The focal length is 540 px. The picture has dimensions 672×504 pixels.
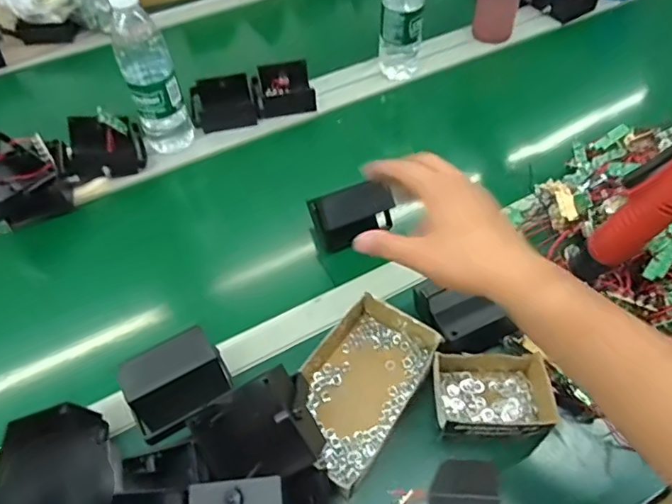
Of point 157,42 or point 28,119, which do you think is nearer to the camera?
point 157,42

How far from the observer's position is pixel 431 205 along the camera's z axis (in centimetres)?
42.0

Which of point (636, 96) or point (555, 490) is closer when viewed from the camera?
point (555, 490)

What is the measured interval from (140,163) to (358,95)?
365mm

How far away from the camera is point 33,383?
0.568 meters

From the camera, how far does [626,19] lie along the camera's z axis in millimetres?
1021

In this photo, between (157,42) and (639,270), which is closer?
(639,270)

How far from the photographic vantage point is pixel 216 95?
2.783ft

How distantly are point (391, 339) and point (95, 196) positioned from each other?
44.2 cm

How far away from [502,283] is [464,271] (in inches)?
1.14

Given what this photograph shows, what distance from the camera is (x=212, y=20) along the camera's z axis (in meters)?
1.121

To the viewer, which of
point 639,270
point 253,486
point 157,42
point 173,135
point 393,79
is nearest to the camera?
point 253,486

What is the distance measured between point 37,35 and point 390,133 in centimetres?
63.2

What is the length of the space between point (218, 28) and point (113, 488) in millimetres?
956

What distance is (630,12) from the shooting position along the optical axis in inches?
39.48

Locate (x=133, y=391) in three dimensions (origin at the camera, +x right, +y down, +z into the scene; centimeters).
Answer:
(-17.5, 12.1, 46.9)

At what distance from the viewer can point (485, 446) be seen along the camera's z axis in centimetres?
50.8

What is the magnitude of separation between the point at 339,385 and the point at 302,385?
7.9cm

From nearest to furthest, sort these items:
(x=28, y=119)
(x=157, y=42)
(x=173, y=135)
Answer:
(x=157, y=42)
(x=173, y=135)
(x=28, y=119)

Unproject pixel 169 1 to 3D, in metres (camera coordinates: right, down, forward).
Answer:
(-0.302, -0.454, 0.991)

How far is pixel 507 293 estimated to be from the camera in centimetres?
39.0

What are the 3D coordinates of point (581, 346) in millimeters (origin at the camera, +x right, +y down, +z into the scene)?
(170, 65, 370)

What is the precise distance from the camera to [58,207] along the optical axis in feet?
2.273
